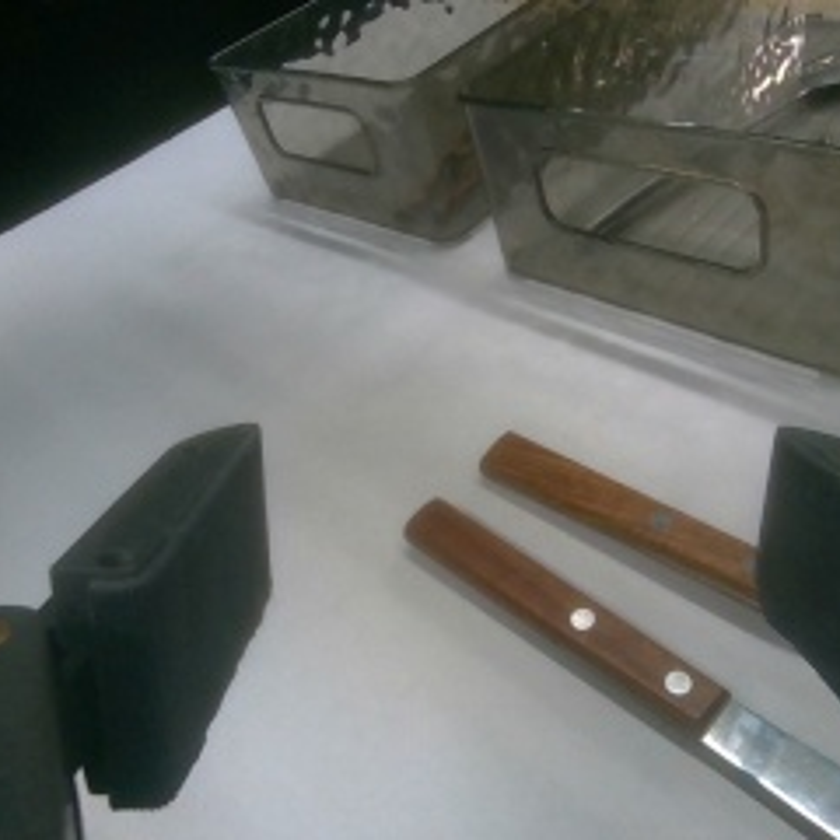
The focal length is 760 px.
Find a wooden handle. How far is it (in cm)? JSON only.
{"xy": [453, 537], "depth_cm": 21.7}
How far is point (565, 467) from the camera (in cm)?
22.4
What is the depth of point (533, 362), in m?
0.277
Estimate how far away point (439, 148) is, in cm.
31.4
